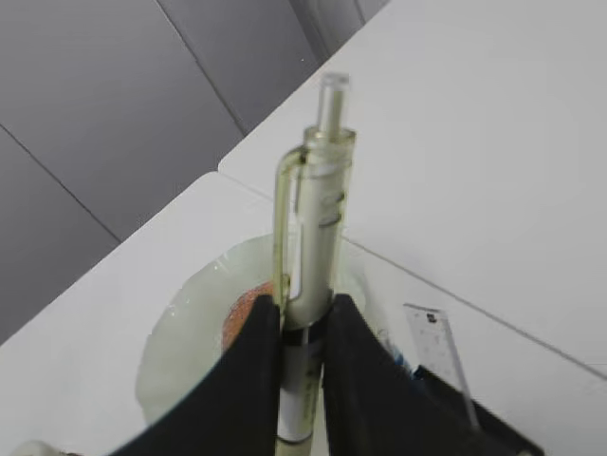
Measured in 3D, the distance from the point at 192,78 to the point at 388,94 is 62.1 centimetres.
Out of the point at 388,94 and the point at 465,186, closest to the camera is the point at 465,186.
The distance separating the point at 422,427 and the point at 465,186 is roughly 46.8 centimetres.
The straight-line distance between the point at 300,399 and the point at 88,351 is 55.8 centimetres.
